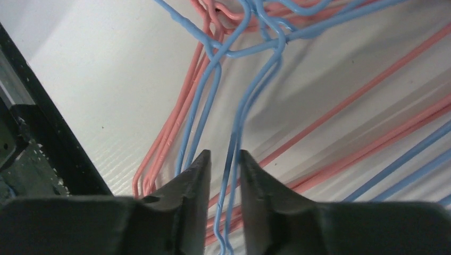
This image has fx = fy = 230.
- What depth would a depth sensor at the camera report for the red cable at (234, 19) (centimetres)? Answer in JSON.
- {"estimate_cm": 16}
